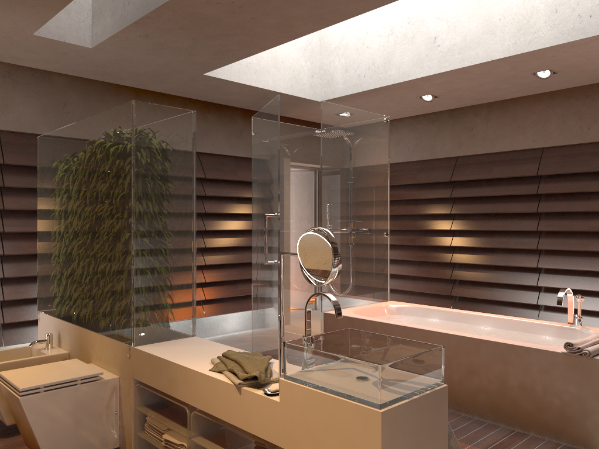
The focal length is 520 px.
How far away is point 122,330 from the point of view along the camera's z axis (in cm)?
260

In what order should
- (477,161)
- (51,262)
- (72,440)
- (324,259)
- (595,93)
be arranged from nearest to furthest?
(324,259), (72,440), (51,262), (595,93), (477,161)

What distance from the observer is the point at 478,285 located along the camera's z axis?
19.2 ft

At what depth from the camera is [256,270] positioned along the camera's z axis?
15.2ft

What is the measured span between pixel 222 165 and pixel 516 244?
332 cm

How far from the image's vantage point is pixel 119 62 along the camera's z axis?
13.6ft

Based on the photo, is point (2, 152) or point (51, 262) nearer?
point (51, 262)

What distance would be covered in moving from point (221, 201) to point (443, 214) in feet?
8.61

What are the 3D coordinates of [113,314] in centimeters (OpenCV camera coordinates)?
(-96, 46, 268)

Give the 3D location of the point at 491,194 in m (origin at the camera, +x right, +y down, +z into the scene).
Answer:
(2.09, -0.33, 5.65)

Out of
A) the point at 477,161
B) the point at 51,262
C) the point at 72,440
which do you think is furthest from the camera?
the point at 477,161

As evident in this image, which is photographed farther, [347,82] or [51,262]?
[347,82]

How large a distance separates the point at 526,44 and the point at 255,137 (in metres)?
2.32

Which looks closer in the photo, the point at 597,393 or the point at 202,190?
the point at 597,393

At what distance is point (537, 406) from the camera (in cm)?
294

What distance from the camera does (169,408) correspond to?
2.51 meters

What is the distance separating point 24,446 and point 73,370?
63 centimetres

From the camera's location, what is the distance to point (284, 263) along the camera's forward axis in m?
5.08

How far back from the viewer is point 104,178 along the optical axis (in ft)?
9.06

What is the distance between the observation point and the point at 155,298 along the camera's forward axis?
2.60m

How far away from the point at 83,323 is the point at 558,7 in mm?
3840

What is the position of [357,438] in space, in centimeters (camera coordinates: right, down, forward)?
(17, 62, 150)

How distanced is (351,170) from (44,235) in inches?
95.1
